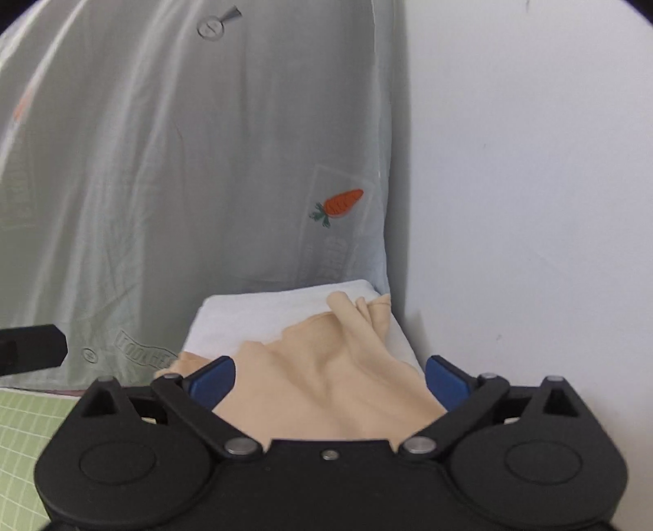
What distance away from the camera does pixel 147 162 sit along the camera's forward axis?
0.912 ft

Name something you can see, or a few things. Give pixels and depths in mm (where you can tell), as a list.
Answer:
- folded beige garment (326, 368)
- white wall (529, 184): 138 mm

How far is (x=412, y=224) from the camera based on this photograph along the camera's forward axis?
282 mm

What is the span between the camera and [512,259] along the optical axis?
16.0 centimetres

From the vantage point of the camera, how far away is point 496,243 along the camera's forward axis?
17.4cm

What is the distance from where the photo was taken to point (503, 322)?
172 mm

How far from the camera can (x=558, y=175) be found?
0.383 ft

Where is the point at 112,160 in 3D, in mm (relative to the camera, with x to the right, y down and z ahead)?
(-262, -144, 267)

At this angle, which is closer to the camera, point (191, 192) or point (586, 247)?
point (586, 247)

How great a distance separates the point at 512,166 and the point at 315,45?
0.267 m

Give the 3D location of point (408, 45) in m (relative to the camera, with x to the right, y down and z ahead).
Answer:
(0.073, -0.234, 0.225)

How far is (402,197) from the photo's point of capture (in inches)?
11.59

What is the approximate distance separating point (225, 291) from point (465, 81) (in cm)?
34.2

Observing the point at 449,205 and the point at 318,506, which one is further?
the point at 449,205

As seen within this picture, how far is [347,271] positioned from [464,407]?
32.0cm

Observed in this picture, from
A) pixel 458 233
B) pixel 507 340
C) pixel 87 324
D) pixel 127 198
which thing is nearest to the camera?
pixel 507 340

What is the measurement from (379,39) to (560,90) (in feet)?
0.818

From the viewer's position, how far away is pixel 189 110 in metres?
0.266
